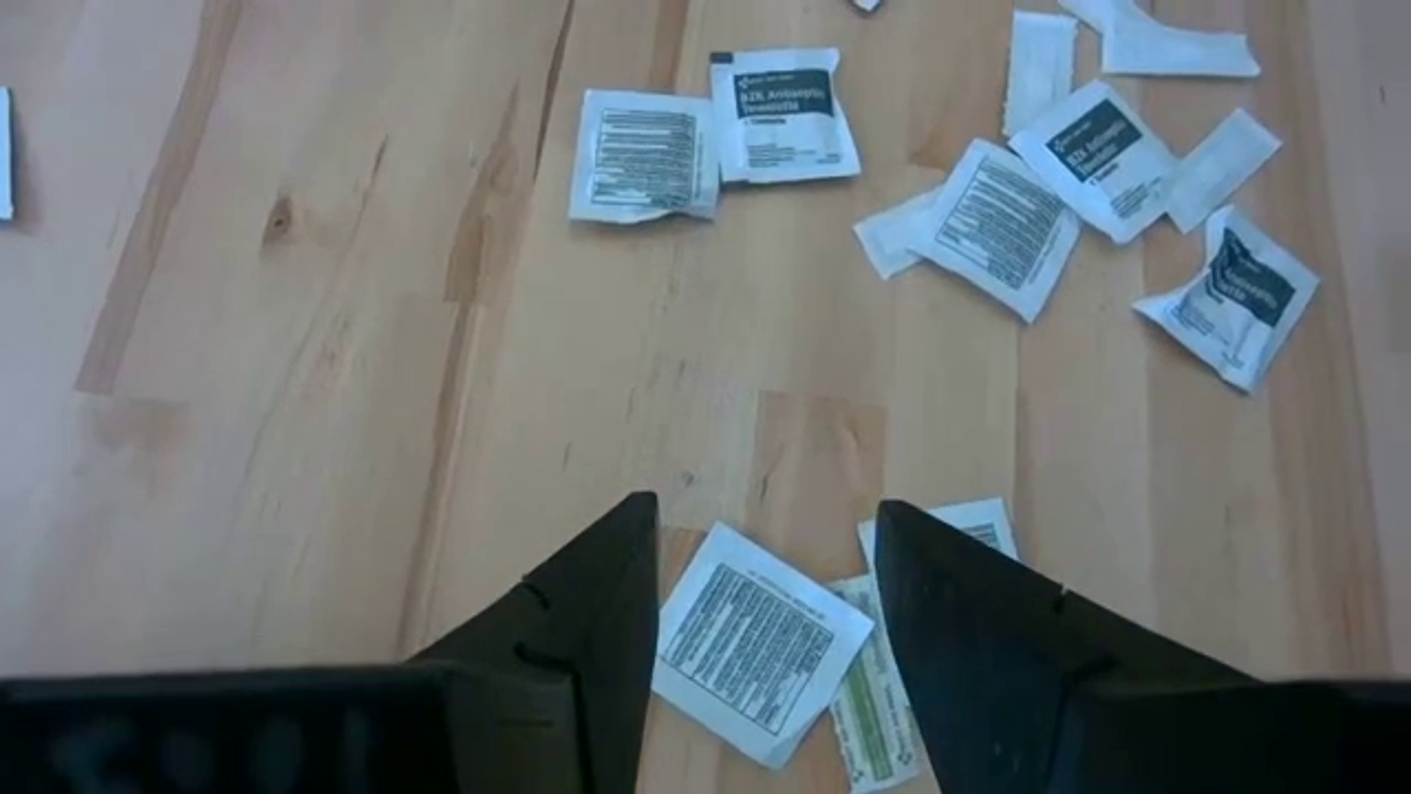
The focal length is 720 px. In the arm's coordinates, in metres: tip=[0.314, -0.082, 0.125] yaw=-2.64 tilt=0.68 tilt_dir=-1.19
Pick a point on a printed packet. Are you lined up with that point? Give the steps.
Printed packet: pixel (752, 640)
Where the gripper would land if lowered straight down: (711, 585)
Gap right in the image ~ 0.013 m
Gap up in the image ~ -0.016 m
Image right, in the arm's axes = (cos(yaw), sin(yaw)) = (cos(-2.64), sin(-2.64)) = (-0.877, -0.481)
Image up, in the arm's axes = (-sin(yaw), cos(yaw)) = (0.481, -0.877)
Move = gap right * image right + gap up * image up = 0.013 * (-0.877, -0.481) + (-0.016) * (0.481, -0.877) = (-0.019, 0.008) m
New position = tip + move = (0.314, -0.082) + (-0.019, 0.008) = (0.295, -0.074) m
Distance to move = sqrt((-0.019)**2 + 0.008**2) = 0.021 m
Lined up (within 0.02 m)? 0.021 >= 0.02, so no
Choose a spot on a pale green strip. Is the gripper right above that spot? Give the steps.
Pale green strip: pixel (869, 711)
Where the gripper would land if lowered straight down: (711, 585)
Gap right in the image ~ 0.047 m
Gap up in the image ~ -0.036 m
Image right, in the arm's axes = (cos(yaw), sin(yaw)) = (cos(-2.64), sin(-2.64)) = (-0.877, -0.481)
Image up, in the arm's axes = (-sin(yaw), cos(yaw)) = (0.481, -0.877)
Move = gap right * image right + gap up * image up = 0.047 * (-0.877, -0.481) + (-0.036) * (0.481, -0.877) = (-0.059, 0.009) m
New position = tip + move = (0.314, -0.082) + (-0.059, 0.009) = (0.255, -0.073) m
Distance to move = sqrt((-0.059)**2 + 0.009**2) = 0.060 m
Lined up (within 0.02 m)? 0.060 >= 0.02, so no
